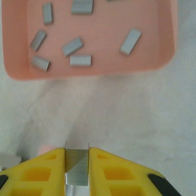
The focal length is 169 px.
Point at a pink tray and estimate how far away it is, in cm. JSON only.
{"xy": [88, 71], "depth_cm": 21.0}
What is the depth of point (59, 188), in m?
0.062
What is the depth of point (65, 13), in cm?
21.7
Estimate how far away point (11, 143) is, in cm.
25.1
